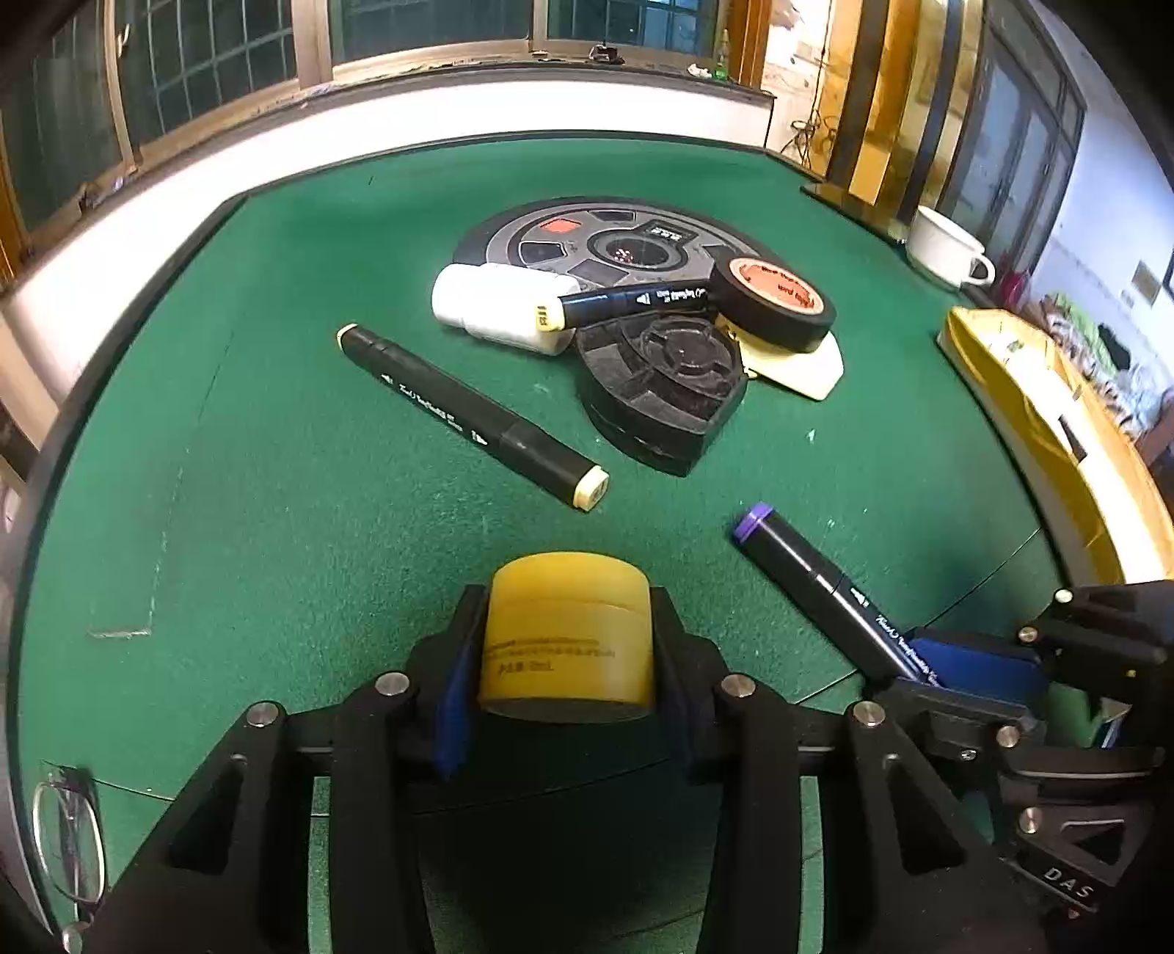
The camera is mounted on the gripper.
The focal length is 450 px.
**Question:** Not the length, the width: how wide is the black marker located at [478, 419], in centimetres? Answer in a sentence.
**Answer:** The physical width of the black marker located at [478, 419] comes out to 1.6 cm.

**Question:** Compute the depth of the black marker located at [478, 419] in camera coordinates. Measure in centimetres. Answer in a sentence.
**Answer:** Relative to the camera, the black marker located at [478, 419] sits at a depth of 15.4 cm.

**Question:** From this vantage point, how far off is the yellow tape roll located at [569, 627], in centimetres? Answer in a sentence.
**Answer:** Along the camera's viewing axis, the yellow tape roll located at [569, 627] is 8.6 cm out.

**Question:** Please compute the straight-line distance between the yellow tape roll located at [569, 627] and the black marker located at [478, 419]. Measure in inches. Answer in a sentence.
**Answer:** Measured in 3D, the distance from the yellow tape roll located at [569, 627] to the black marker located at [478, 419] is 3.6 in.

